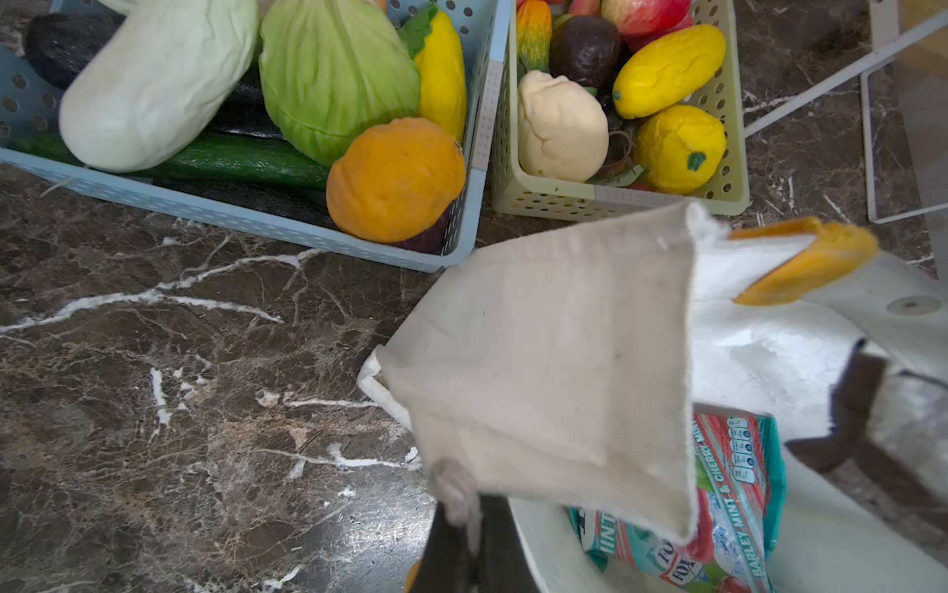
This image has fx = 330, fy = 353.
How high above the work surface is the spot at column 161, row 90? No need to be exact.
Approximately 10 centimeters.
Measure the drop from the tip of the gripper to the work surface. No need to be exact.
Approximately 19 centimeters.
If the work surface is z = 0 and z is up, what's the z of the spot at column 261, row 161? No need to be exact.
Approximately 5 centimeters.
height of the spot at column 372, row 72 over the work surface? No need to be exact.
Approximately 11 centimeters.
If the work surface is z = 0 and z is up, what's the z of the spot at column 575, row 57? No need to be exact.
Approximately 6 centimeters.
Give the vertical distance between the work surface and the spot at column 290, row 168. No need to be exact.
Approximately 5 centimeters.
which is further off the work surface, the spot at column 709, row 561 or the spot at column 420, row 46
The spot at column 709, row 561.
